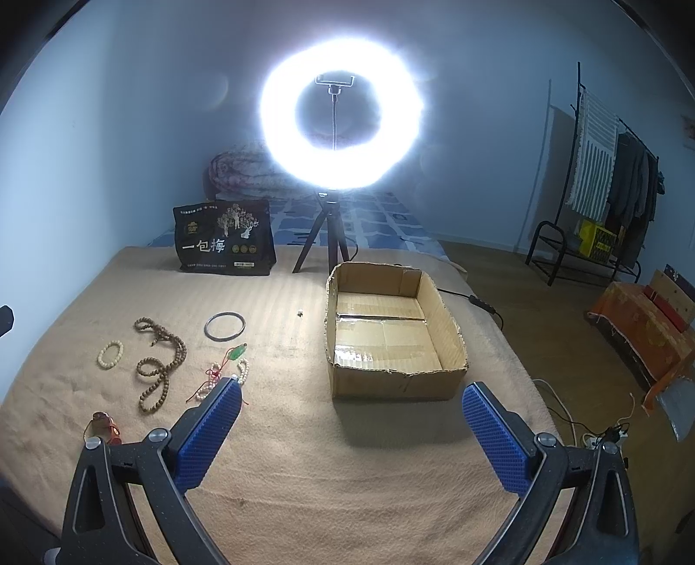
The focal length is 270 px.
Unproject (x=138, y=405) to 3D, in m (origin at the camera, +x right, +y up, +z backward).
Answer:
(-0.283, -0.139, -0.255)

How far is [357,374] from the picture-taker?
11.00 inches

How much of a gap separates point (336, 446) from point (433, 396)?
0.14 meters

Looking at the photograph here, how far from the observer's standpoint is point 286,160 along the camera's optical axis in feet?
1.42

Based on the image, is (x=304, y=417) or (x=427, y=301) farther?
(x=427, y=301)

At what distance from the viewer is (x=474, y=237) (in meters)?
1.89

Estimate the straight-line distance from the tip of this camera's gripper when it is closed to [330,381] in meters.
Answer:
0.20

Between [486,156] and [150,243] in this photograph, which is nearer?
[150,243]

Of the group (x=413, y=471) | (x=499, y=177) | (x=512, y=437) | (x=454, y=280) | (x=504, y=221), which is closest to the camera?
(x=512, y=437)

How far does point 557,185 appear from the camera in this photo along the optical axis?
156.7cm

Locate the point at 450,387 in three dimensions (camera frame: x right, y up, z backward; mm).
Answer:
(126, -106, -304)

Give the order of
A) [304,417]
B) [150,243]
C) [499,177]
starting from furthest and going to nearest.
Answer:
[499,177], [150,243], [304,417]

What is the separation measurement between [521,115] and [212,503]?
7.884 feet

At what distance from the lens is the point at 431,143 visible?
1.52 meters

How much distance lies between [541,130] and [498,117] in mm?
425

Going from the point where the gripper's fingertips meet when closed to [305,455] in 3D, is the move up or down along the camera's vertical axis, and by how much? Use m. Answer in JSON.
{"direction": "down", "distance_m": 0.128}

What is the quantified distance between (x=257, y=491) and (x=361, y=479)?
10.8 centimetres

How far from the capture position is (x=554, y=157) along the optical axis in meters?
1.45

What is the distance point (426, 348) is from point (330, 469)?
238mm

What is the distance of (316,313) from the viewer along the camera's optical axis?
0.47m

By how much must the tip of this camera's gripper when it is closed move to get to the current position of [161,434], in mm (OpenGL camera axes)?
(-61, -6, 67)

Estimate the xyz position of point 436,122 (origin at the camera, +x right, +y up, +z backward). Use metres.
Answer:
(0.585, 1.205, -1.432)

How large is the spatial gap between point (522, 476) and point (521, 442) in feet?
0.04

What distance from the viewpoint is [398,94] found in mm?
347

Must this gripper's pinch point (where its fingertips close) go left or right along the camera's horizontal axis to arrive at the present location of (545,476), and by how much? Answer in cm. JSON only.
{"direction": "right", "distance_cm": 5.1}

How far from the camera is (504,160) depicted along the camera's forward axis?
1.53 meters
